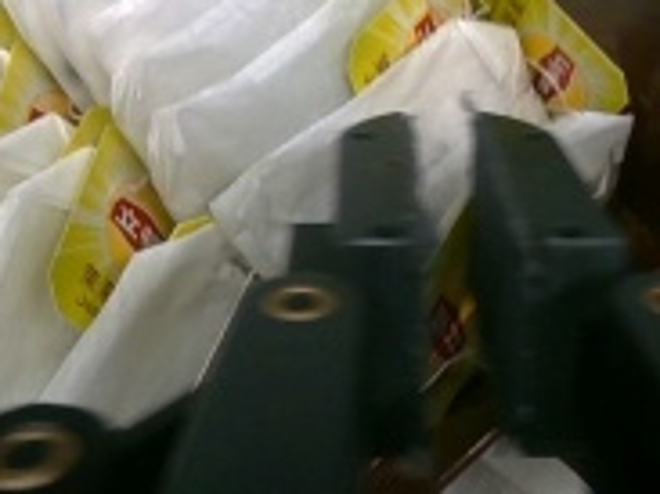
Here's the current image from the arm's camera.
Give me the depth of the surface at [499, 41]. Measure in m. about 0.117 m
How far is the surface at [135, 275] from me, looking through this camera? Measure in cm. about 10.5 cm
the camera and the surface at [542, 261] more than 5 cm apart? yes
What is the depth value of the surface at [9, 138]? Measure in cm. about 11.0 cm
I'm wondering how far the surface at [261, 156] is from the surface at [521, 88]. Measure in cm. about 4.1 cm
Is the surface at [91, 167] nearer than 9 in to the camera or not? yes
